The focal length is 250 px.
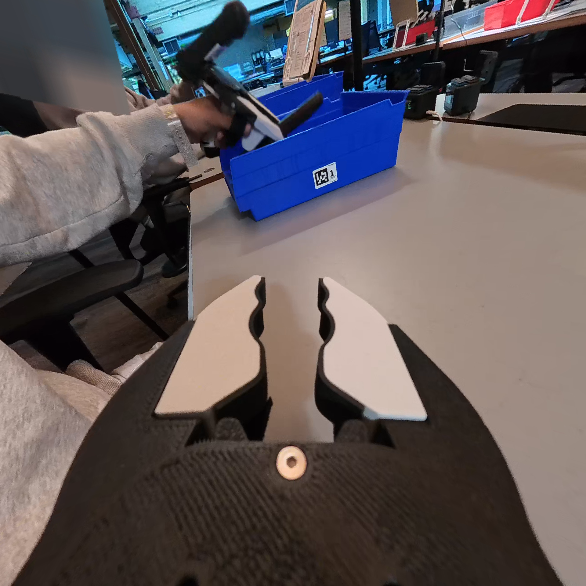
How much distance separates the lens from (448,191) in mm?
334

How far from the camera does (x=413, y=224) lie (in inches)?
11.85

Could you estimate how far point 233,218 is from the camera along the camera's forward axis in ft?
1.48

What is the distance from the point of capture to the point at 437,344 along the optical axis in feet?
0.61

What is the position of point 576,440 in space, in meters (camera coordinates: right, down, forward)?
(0.150, 0.078, 0.130)

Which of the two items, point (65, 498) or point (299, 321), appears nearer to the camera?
point (65, 498)

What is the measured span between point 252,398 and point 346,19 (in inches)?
175.60

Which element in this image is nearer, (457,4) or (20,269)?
(457,4)

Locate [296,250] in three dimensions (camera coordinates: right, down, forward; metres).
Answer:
(0.004, -0.056, 0.325)

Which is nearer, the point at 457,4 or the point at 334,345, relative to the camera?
the point at 334,345

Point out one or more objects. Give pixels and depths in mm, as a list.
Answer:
- grey table (444,285): 223 mm
- black chair (63,294): 346 mm
- black cylinder (301,112): 397 mm

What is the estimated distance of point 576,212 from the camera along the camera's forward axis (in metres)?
0.25

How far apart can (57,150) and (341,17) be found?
165.31 inches

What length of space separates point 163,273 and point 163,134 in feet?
5.23

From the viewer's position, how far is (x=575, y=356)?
0.516 feet

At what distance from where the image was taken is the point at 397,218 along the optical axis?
0.32 meters

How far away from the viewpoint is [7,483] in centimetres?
17.9

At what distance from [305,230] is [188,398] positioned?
0.32 metres
